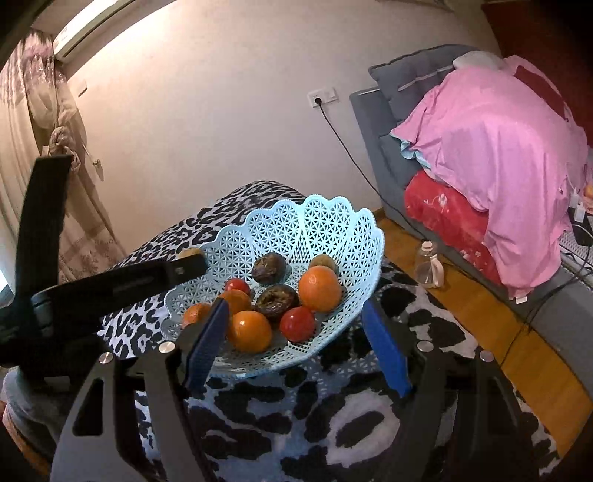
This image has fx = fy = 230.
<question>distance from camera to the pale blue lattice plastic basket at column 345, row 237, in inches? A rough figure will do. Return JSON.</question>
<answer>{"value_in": 9}</answer>
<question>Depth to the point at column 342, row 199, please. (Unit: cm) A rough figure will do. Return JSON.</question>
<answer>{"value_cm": 23}</answer>
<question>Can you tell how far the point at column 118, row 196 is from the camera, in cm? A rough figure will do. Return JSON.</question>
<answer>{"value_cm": 107}</answer>
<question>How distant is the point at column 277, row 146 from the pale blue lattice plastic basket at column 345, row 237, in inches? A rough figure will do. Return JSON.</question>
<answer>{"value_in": 44}</answer>
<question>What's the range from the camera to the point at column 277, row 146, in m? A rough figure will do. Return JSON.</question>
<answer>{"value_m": 1.19}</answer>
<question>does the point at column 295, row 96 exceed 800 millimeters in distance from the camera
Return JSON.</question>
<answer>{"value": true}</answer>
